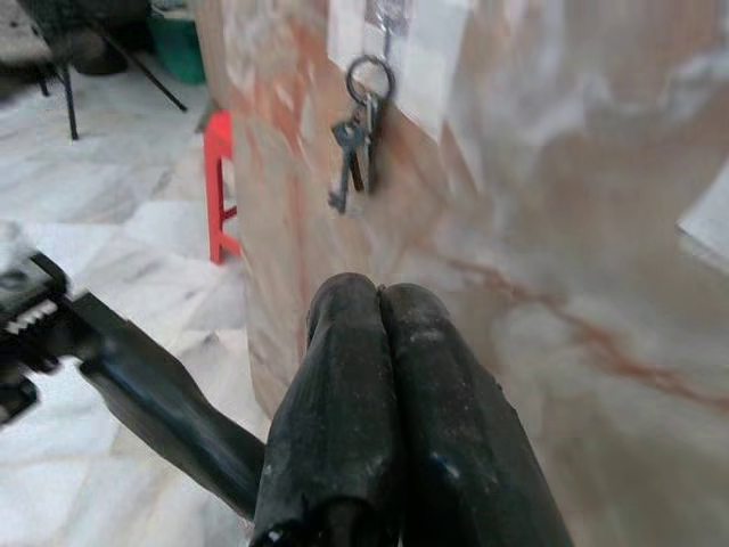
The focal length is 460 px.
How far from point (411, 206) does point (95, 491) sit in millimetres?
922

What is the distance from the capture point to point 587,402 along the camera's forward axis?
0.217 m

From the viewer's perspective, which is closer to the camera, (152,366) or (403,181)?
(152,366)

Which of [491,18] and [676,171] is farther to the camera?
[491,18]

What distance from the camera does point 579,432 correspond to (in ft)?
0.747

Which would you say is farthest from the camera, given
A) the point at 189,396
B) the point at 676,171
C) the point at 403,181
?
the point at 403,181

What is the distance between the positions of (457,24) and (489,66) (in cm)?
2.4

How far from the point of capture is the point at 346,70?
26.7cm

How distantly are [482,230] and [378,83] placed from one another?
0.098 m

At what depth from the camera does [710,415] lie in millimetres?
172

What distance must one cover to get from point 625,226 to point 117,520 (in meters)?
0.981

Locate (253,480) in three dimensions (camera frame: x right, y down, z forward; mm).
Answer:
(-27, 55, 114)

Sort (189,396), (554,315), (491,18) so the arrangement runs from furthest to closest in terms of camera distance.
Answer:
(554,315) > (491,18) > (189,396)

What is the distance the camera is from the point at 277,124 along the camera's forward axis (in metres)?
0.358

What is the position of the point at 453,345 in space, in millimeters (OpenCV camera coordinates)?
(14, 12, 68)

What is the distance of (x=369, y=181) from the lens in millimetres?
276

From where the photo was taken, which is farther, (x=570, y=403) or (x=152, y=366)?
(x=570, y=403)

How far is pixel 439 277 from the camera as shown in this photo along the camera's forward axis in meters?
0.270

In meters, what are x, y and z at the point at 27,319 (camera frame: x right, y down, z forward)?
(-0.084, 0.014, 0.115)

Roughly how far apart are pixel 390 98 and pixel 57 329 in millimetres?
192

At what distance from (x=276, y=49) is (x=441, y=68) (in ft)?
0.514

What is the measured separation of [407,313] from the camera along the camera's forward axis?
7.6 centimetres

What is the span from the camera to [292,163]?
36.2cm
